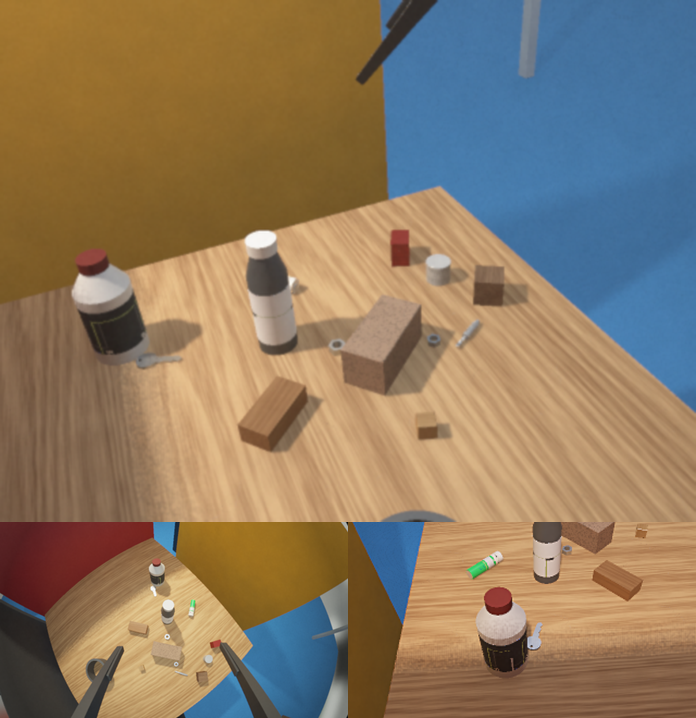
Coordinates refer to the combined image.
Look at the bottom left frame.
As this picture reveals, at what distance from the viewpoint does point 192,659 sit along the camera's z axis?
1.388 ft

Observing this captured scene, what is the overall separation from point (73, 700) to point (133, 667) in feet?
1.257

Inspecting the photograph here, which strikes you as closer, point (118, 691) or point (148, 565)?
point (118, 691)

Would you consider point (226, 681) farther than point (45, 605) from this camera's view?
Yes

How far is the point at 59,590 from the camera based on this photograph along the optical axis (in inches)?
16.18

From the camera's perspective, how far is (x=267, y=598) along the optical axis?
47.9 cm

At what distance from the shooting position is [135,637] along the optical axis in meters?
0.430

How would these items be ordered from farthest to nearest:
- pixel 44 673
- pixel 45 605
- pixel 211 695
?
1. pixel 211 695
2. pixel 45 605
3. pixel 44 673

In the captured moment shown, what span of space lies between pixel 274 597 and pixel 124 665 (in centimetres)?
69.3

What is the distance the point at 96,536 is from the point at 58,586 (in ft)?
0.967

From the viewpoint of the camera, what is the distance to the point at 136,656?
0.411m

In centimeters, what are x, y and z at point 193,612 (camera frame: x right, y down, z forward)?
(7.3, -2.9, 45.8)

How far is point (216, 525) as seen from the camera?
449 mm

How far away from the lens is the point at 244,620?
72.1 cm

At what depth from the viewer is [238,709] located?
3.455ft

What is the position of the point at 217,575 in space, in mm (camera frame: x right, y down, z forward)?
(268, -270, 684)

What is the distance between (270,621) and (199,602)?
5.151 feet
